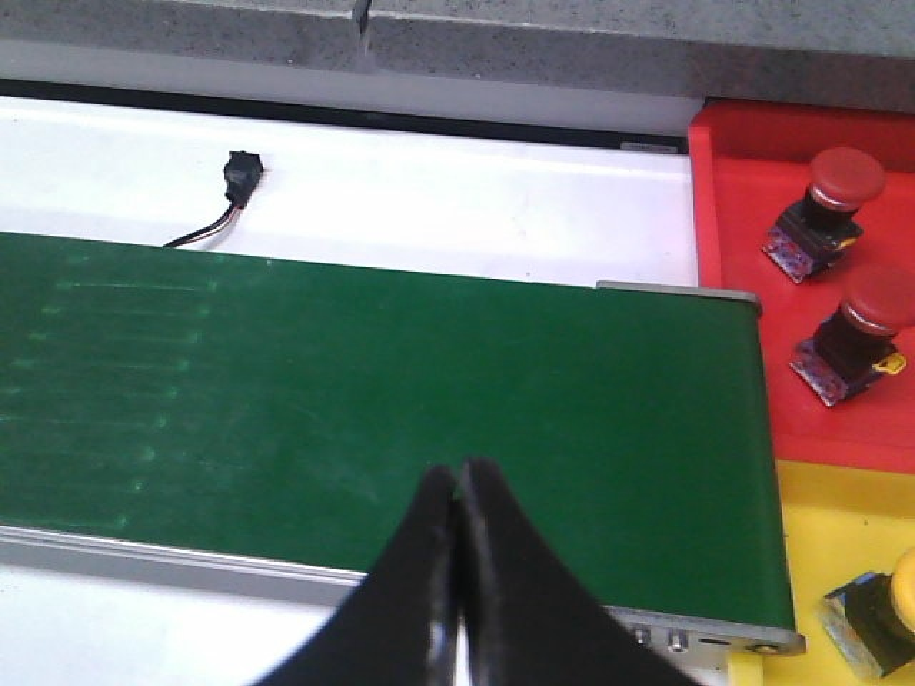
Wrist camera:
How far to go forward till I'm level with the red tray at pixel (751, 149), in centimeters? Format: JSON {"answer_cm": 38.4}
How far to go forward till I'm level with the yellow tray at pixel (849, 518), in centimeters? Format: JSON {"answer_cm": 19.4}
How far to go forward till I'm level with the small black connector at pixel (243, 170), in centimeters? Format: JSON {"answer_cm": 37.8}
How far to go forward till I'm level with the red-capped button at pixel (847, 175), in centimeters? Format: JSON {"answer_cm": 27.4}
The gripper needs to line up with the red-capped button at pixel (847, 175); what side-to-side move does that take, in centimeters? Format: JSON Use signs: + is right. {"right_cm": 19.8}
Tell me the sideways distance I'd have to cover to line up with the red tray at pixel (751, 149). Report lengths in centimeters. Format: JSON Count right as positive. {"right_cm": 19.1}
